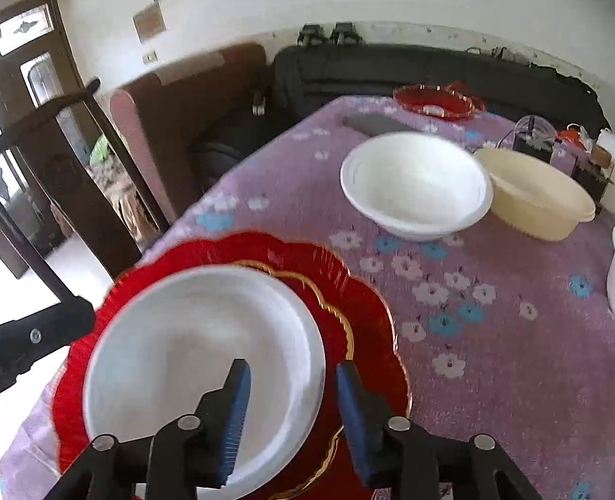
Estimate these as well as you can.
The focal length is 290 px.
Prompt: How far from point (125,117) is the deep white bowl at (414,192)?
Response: My estimate is 1184 mm.

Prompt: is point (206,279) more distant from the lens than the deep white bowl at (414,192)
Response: no

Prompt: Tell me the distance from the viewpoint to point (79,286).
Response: About 1463 mm.

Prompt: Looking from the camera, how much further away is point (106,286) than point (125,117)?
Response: 473 mm more distance.

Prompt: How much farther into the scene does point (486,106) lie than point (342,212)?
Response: Roughly 778 mm farther from the camera.

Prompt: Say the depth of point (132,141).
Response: About 1028 mm from the camera.

